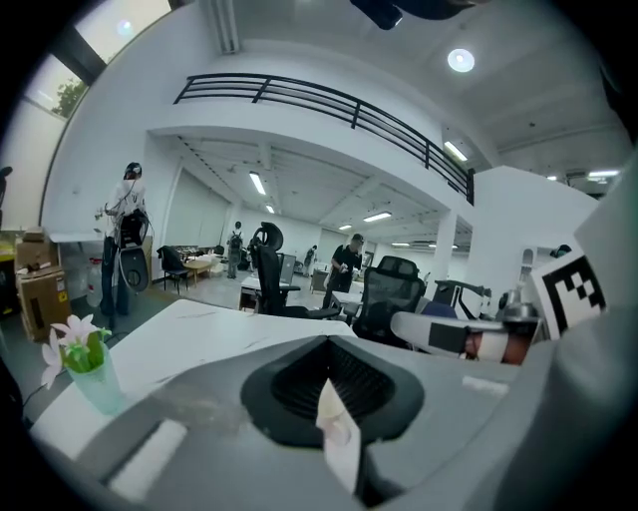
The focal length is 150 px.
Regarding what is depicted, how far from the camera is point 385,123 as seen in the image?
1879mm

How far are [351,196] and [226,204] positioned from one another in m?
4.224

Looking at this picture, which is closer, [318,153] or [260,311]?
[260,311]

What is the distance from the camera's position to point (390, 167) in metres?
1.807

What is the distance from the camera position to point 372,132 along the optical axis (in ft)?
6.142

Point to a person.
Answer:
(132,196)

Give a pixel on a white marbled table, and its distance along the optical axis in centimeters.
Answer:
[200, 330], 33.8 centimeters

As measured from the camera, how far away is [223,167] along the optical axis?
292.7 cm

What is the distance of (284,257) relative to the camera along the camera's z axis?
13.094ft

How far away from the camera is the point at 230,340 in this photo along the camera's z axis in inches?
13.73

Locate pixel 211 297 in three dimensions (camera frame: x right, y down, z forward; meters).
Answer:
(-2.070, 0.745, 2.424)

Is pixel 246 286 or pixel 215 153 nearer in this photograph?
pixel 246 286

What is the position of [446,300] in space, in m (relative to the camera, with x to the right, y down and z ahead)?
(1.682, 0.577, 1.663)

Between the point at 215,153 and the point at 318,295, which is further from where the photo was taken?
the point at 318,295

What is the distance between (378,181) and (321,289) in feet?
10.935

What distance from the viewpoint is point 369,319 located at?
1152 millimetres

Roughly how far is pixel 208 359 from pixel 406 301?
125.3 cm

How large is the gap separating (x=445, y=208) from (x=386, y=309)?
241.2 centimetres

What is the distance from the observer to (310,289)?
4.596 meters

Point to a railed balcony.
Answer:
(319, 105)
